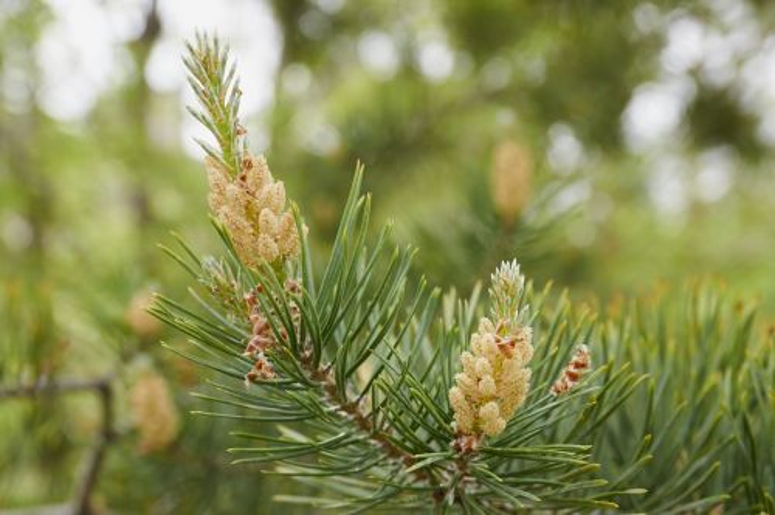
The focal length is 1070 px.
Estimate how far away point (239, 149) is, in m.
0.31
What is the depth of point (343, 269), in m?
0.33
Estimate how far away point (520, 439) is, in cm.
33.2
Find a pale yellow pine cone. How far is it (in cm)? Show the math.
Position in the image: (493, 366)
Edges: (478, 436), (515, 264)
Size in the image = sqrt((515 - 478)^2 + (436 - 264)^2) = 176 px
Actual size ≈ 5.1 cm
Depth = focal length * actual size / size in the image = 1070 * 5.1 / 176 = 31.0 cm
